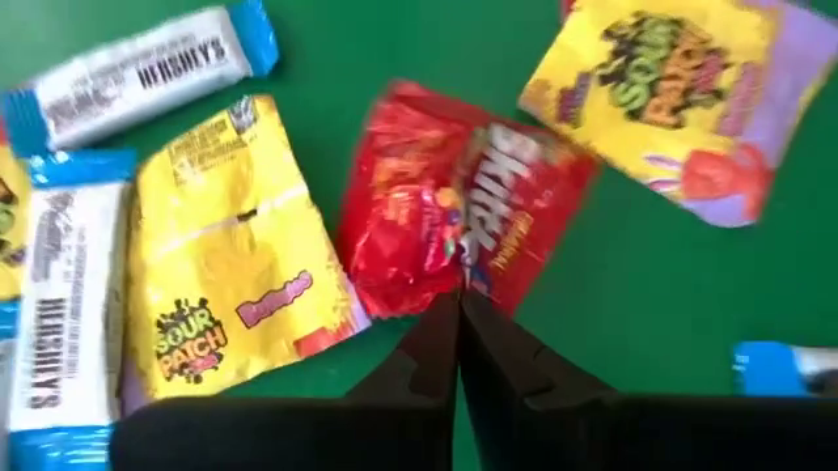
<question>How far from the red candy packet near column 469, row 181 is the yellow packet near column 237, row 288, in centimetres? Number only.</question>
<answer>7.4</answer>
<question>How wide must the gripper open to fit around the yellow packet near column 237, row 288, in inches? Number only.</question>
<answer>2.4</answer>
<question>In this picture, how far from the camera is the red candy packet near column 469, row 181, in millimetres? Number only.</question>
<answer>122</answer>
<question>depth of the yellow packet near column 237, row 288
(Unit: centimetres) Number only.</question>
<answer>12.2</answer>
